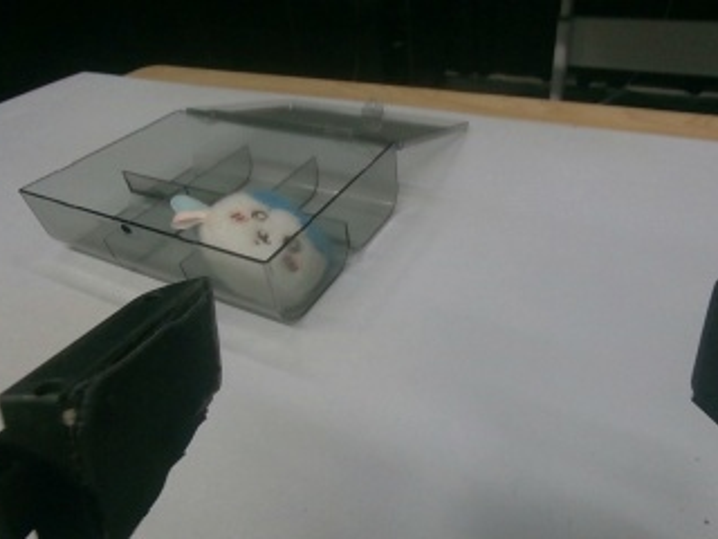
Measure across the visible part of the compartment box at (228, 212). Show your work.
True span ≈ 20.6 cm
Endpoints: (34, 212), (391, 212)
Span in pixels = 391 − 34 = 357 px
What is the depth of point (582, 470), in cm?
17.5
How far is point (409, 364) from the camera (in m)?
0.217
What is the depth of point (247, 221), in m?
0.238
